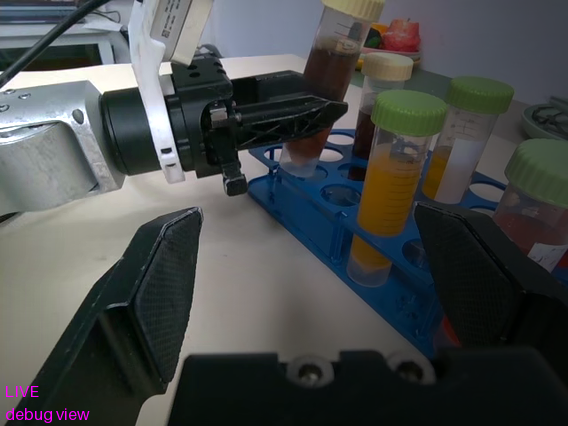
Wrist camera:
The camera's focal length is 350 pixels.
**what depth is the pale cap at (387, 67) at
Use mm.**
228 mm.

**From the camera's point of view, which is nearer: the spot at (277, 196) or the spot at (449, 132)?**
The spot at (449, 132).

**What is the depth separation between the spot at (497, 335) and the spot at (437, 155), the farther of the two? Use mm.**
155 mm.

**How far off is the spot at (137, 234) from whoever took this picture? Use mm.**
77 mm.

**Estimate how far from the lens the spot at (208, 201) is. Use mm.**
291 mm.

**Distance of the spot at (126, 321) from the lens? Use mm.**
61 mm.

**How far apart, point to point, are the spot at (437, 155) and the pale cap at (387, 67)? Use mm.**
67 mm.

